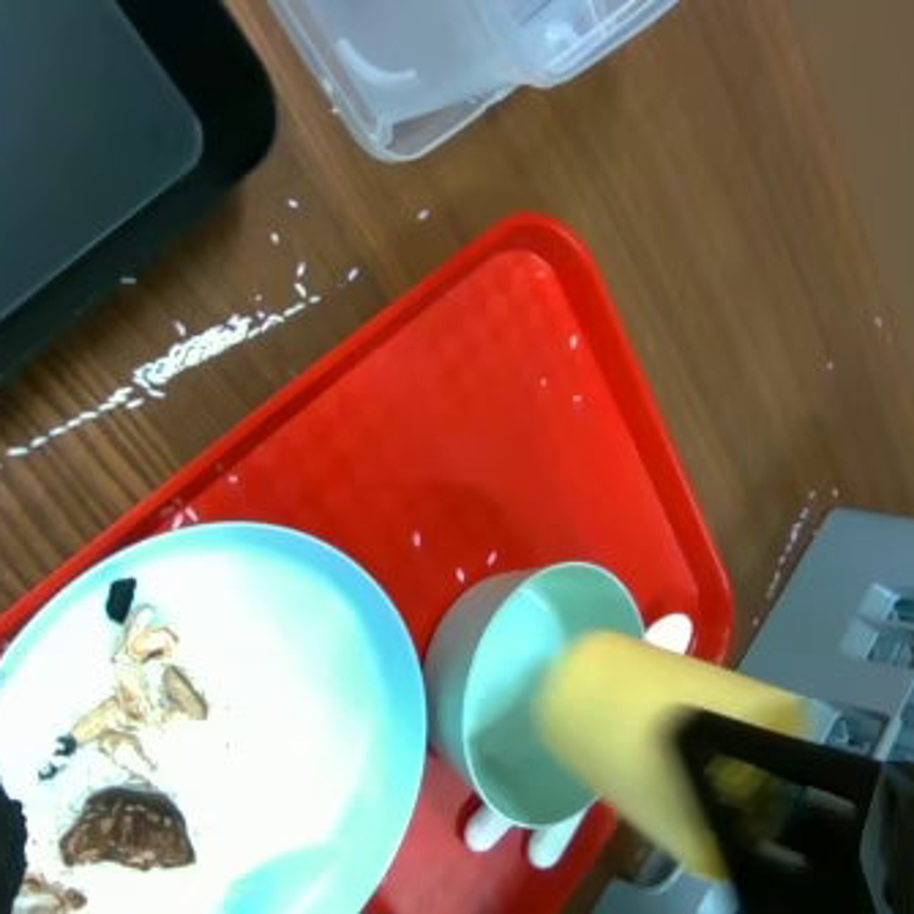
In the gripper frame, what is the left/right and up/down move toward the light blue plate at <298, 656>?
left 57 mm and down 141 mm
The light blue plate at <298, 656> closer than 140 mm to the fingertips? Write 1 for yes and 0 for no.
0
